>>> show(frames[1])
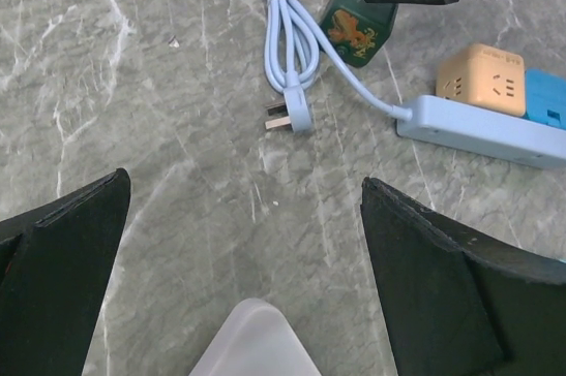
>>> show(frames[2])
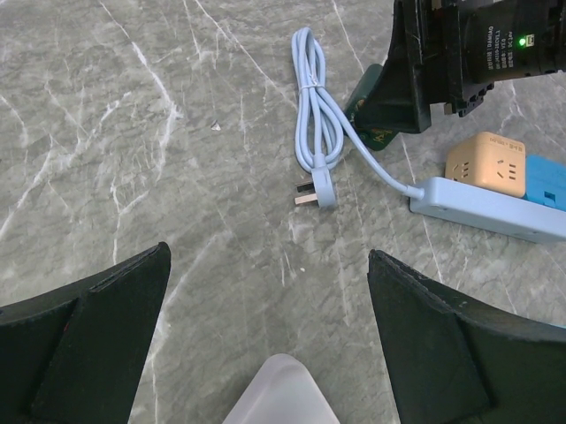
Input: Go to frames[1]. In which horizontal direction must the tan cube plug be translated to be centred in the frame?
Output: left
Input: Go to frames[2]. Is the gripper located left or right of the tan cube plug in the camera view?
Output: left
